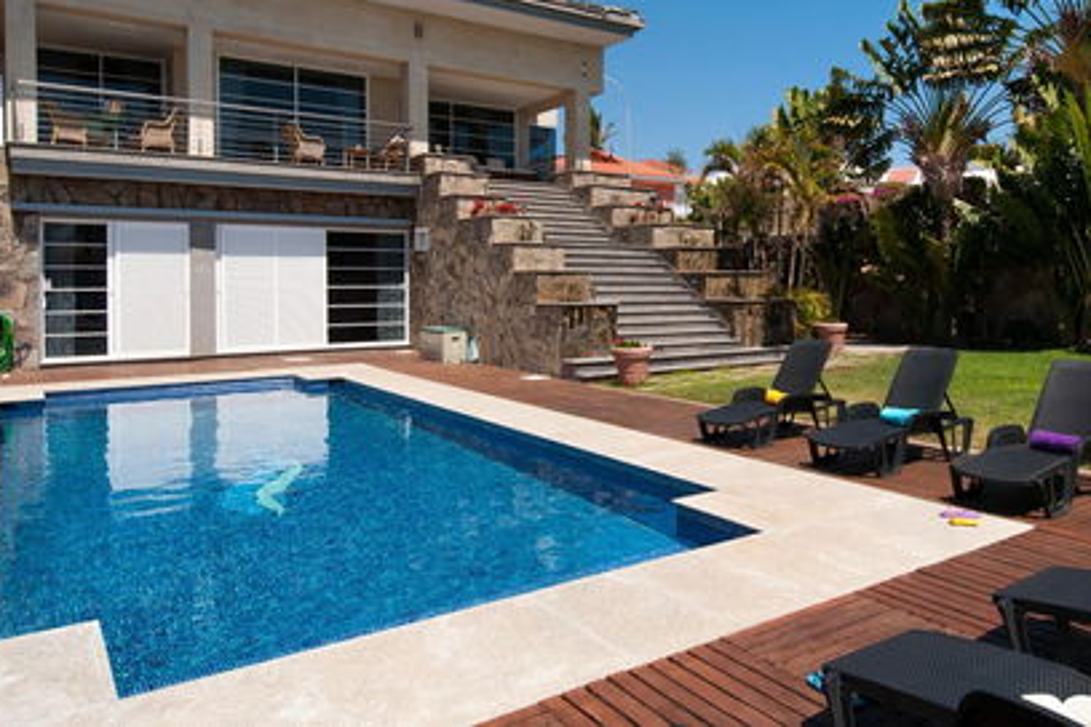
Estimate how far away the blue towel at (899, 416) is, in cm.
762.9
